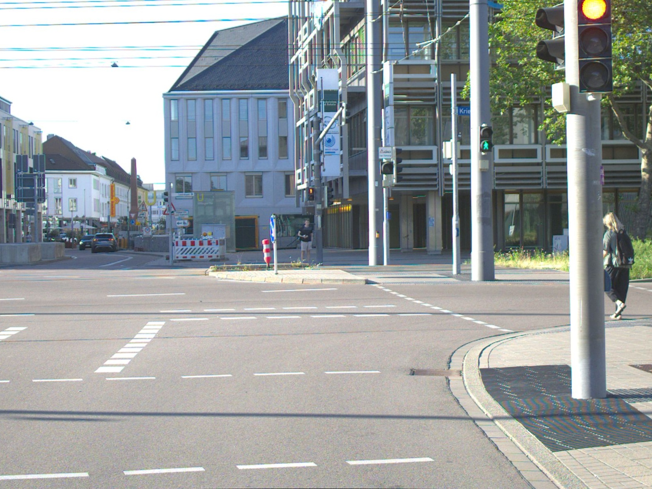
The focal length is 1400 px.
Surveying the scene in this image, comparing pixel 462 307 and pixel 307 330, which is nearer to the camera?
pixel 307 330

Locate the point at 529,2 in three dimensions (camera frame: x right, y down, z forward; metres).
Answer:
(8.33, -9.82, 57.03)

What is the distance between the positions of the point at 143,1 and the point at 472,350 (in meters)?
20.1

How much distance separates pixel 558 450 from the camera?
9.11 metres

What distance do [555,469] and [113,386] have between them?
17.4 ft

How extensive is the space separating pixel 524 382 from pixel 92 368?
4.33m

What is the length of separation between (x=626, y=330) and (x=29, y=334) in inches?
308

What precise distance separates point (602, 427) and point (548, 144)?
57199mm

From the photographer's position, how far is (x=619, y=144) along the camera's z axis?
67535 millimetres

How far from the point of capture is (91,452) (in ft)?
29.5

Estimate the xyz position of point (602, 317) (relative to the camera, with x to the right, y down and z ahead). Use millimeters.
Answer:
(4180, 1088, 21143)

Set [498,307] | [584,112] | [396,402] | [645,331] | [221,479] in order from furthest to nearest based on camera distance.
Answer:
[584,112] > [498,307] > [645,331] > [396,402] > [221,479]

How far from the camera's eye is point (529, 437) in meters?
9.73

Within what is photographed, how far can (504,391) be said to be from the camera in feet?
40.0

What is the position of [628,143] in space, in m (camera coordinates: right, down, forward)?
(14.61, -4.84, 67.71)

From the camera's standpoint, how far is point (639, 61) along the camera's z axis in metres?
56.5

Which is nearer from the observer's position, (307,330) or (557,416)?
(557,416)

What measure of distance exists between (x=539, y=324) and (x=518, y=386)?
24.0 ft

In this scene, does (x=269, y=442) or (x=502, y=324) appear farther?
(x=502, y=324)

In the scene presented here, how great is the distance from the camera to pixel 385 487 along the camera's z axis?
26.1 ft

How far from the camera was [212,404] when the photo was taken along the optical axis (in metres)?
11.4

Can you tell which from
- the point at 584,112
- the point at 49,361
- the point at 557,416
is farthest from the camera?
the point at 584,112

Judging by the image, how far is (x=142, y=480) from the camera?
8.06m
